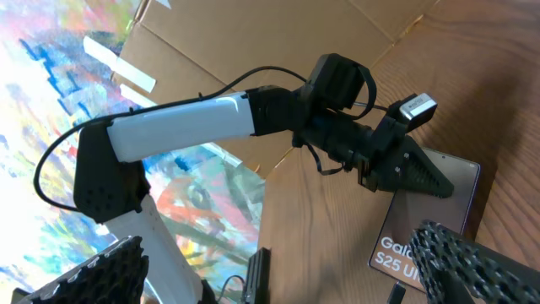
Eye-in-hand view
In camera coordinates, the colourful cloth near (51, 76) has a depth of 88cm.
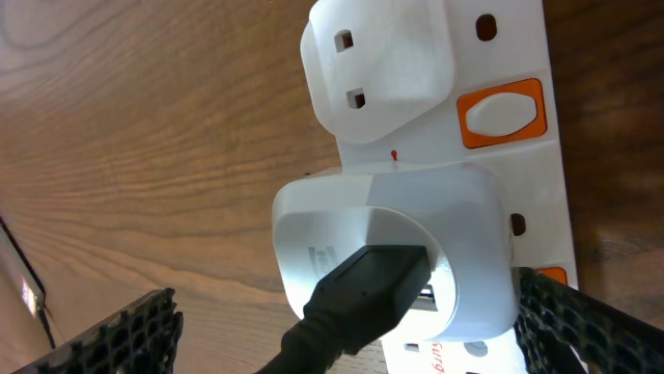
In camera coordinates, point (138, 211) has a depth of 26cm.
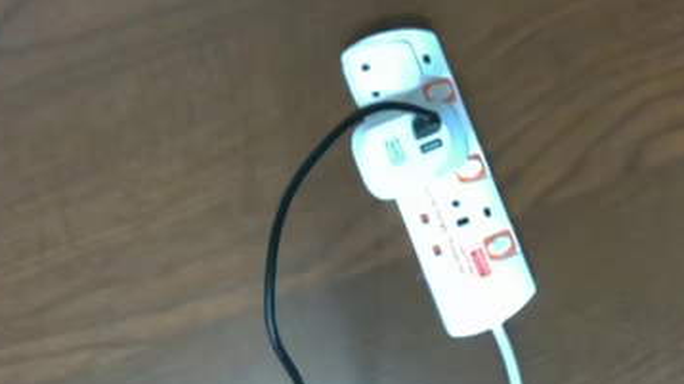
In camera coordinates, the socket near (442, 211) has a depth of 41cm.
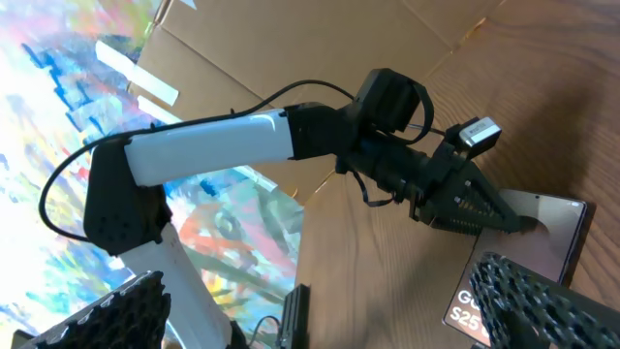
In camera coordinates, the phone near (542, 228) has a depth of 31cm.
